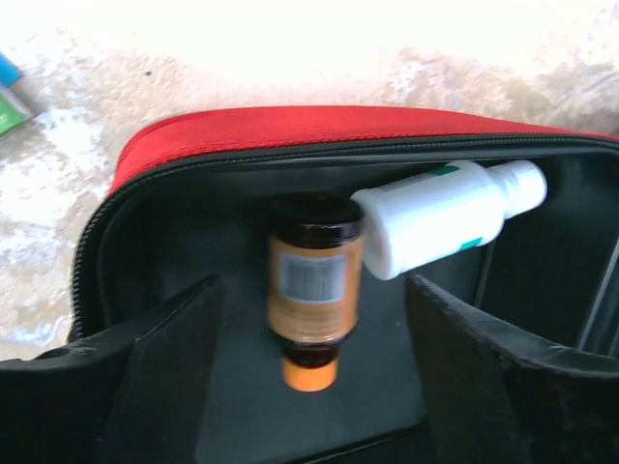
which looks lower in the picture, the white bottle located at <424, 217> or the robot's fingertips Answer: The robot's fingertips.
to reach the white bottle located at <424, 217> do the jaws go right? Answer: Yes.
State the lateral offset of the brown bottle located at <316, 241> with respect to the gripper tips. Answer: Right by 1 mm.
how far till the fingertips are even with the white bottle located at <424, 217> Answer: 36 mm.
